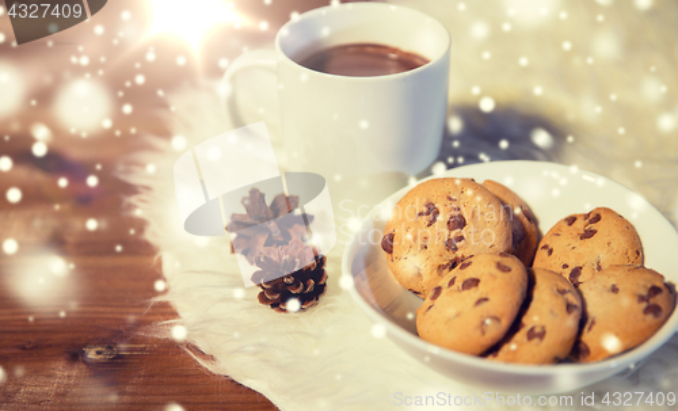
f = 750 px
* **the pine cone near (265, 225) width, estimated:** 4.2 cm
* **length (the chocolate chip cookie near (442, 231)):** 5.6 cm
* **the mug handle width across:** 2.6 cm
* **depth reading for the pine cone near (265, 225):** 38.6 cm
